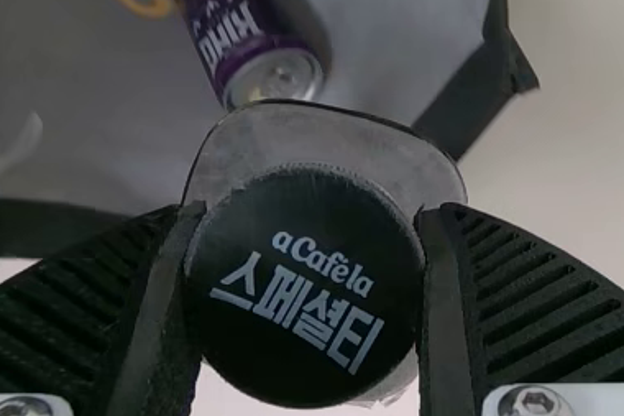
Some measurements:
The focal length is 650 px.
the black cap at (304, 277) width (real): 3.6 centimeters
farthest of the purple can at (253, 55) and the black cap at (304, 277): the purple can
Distance (the black cap at (304, 277), the purple can at (253, 55)): 24.0 centimeters
